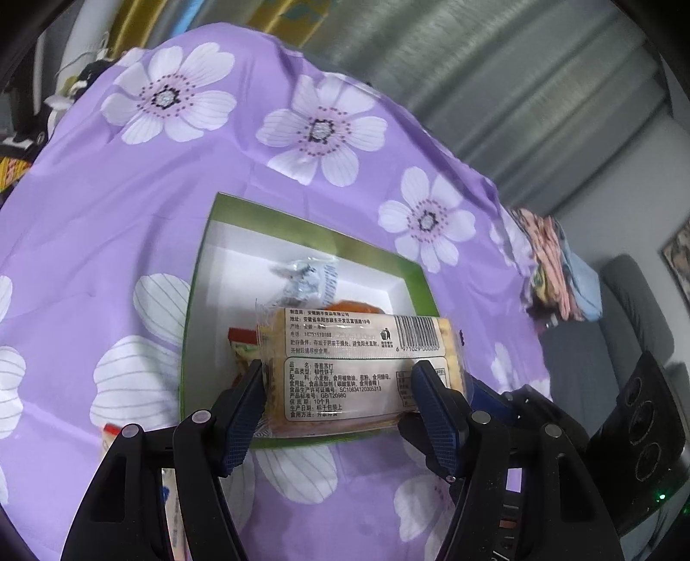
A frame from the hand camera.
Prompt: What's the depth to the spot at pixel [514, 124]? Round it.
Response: The estimated depth of the spot at pixel [514, 124] from the camera is 76 cm.

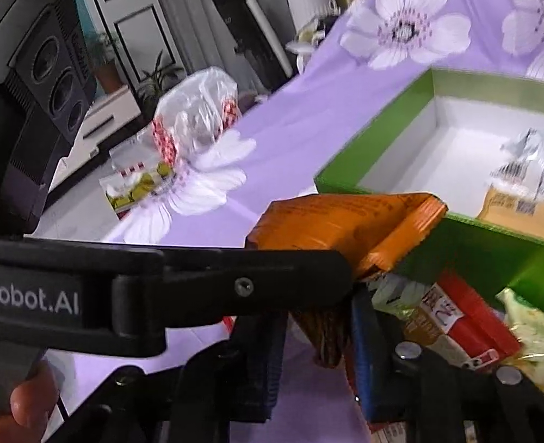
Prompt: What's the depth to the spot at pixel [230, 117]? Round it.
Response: The estimated depth of the spot at pixel [230, 117] from the camera is 78 cm.

